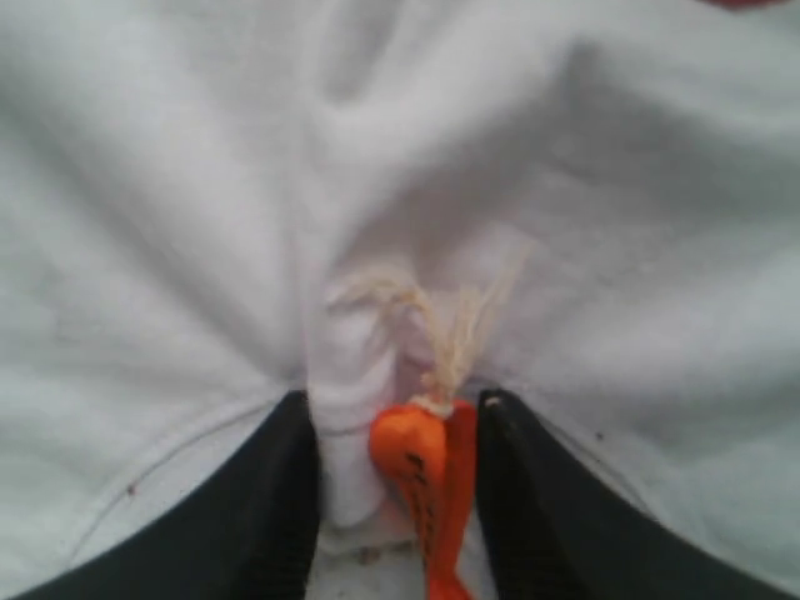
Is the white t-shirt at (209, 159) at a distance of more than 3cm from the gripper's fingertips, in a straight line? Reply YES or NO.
YES
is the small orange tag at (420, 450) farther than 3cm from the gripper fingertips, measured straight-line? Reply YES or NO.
NO
